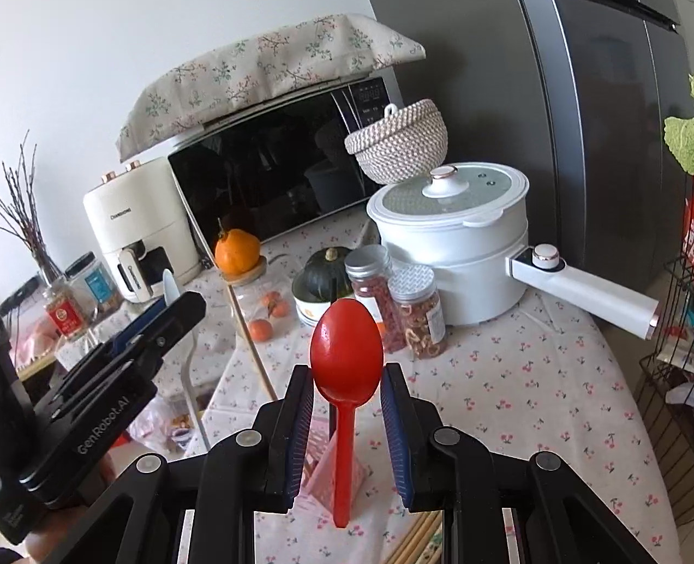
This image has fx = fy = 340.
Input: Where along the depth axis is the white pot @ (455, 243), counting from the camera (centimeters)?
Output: 37.7 cm
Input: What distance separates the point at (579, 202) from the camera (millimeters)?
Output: 473 mm
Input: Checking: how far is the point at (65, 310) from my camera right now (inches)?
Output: 23.5 in
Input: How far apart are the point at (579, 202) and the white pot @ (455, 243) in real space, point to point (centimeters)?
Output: 31.0 cm
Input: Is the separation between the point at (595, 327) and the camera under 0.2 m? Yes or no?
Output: no
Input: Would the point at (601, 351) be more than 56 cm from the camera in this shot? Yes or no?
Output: no
